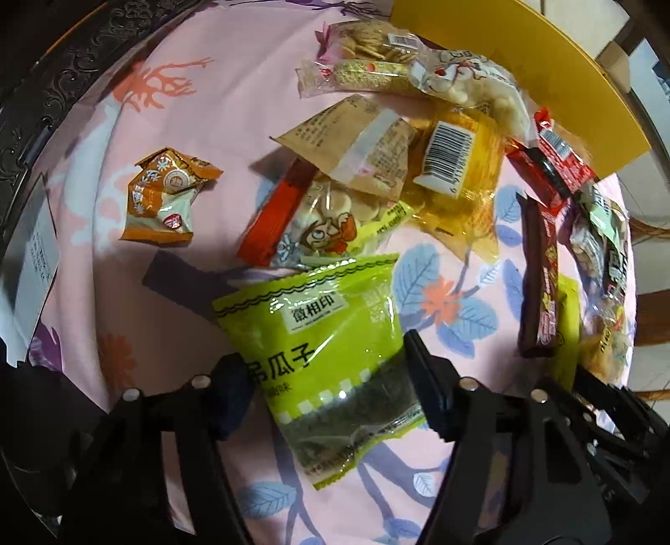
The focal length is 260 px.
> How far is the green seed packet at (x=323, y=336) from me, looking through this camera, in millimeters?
98
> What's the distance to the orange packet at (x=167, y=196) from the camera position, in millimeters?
110
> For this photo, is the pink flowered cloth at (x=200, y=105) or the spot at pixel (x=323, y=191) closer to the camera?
spot at pixel (x=323, y=191)
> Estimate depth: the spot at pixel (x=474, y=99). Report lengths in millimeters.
126
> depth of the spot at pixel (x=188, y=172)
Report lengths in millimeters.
111
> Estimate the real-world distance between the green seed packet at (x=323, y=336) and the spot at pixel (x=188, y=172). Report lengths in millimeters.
104
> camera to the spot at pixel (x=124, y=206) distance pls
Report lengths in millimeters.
121
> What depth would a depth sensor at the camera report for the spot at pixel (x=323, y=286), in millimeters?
103
